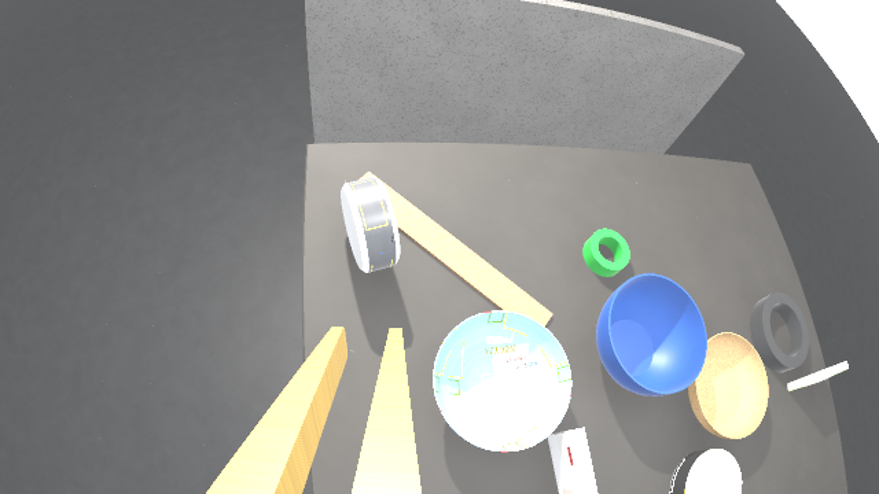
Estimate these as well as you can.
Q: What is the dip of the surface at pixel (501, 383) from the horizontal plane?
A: approx. 0 deg
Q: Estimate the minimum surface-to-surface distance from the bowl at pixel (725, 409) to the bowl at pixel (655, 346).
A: approx. 0.4 inches
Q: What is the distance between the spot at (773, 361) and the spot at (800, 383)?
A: approx. 2.2 inches
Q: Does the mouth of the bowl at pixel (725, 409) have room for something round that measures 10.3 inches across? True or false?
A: false
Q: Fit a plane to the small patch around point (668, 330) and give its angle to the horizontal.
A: approx. 53 deg
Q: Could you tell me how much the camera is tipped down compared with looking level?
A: approx. 62 deg
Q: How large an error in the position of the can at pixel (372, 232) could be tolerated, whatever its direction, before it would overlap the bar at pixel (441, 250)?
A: approx. 0.5 inches
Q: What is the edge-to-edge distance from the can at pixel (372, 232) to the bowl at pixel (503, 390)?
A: approx. 3.1 inches
